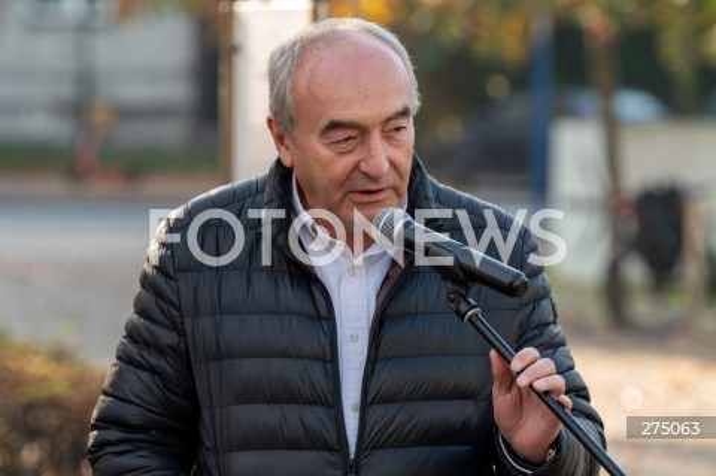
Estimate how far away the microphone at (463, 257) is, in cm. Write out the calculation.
Edges: (374, 218), (523, 295)
Actual size across the view ≈ 31.6 cm
Apparent size = sqrt((523 - 374)^2 + (295 - 218)^2) = 168 px
Focal length ≈ 3440 px
Distance from the camera = focal length * actual size / apparent size = 3440 * 31.6 / 168 = 647.0 cm
